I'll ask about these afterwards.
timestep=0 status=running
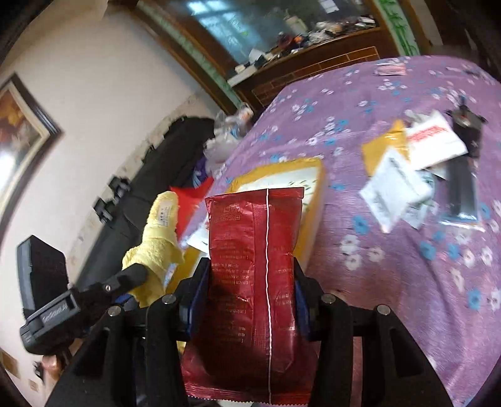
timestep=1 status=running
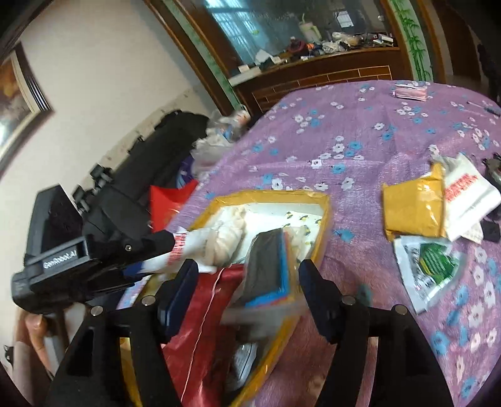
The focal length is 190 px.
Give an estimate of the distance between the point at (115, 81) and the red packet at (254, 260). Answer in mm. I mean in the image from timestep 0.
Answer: approximately 1716 millimeters
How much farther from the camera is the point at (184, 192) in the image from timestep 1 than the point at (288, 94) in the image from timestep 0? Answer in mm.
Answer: 274 millimeters
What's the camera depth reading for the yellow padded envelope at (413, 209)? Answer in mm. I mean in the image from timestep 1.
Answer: approximately 121 millimeters
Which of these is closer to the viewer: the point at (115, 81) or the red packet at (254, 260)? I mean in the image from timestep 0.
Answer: the red packet at (254, 260)
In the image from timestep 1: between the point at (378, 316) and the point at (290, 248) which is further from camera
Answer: the point at (290, 248)
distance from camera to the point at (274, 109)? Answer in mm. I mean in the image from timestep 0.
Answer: approximately 553 millimeters
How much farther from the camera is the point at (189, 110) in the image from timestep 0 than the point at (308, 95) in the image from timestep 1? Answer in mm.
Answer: 957 millimeters
